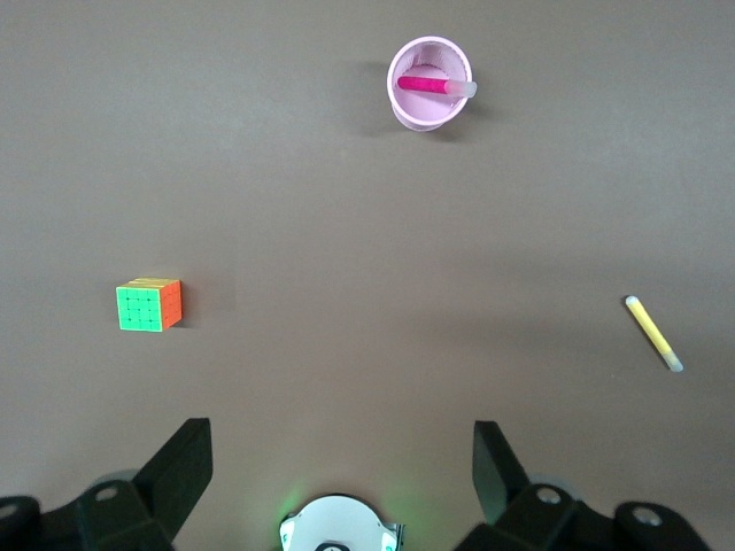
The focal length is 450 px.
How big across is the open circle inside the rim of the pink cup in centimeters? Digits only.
8.3

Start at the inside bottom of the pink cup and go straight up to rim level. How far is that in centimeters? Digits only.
9.3

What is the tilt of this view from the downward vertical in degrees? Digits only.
13

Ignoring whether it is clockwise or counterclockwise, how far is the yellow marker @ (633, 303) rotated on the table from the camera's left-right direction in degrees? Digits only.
52

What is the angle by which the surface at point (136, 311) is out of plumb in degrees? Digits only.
88

